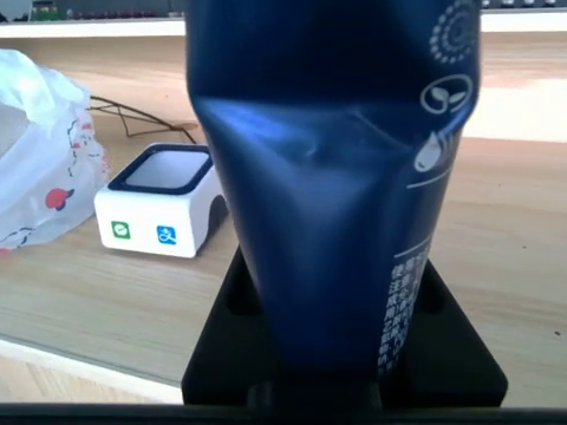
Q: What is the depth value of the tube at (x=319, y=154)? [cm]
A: Roughly 4.8 cm.
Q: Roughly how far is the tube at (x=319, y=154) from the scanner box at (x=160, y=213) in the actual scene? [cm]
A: Roughly 29.8 cm in a straight line.
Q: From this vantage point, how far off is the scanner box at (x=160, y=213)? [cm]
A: That's 32.7 cm.
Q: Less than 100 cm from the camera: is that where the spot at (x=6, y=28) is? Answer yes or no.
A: yes
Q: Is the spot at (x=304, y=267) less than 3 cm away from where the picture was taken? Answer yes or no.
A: no
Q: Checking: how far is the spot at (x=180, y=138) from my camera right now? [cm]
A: Approximately 64.9 cm.
